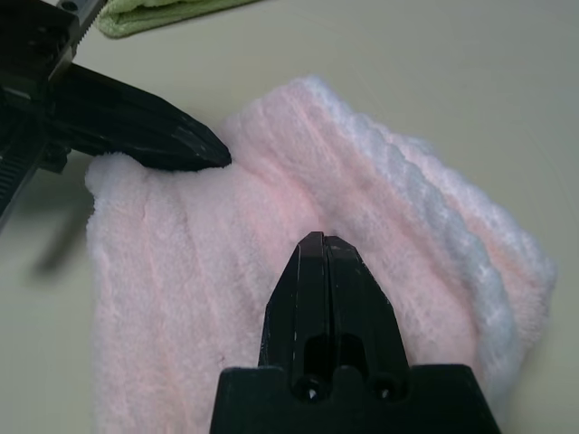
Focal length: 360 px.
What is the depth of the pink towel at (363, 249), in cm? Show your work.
Actual span ~ 15.7 cm
Edges: (94, 262), (535, 242)
Span in the image = sqrt((535 - 94)**2 + (262 - 242)**2) = 441 px
Distance = focal length * actual span / span in the image = 360 * 15.7 / 441 = 12.8 cm
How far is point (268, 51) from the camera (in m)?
0.277
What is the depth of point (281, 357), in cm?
7.5
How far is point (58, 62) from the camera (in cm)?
13.3
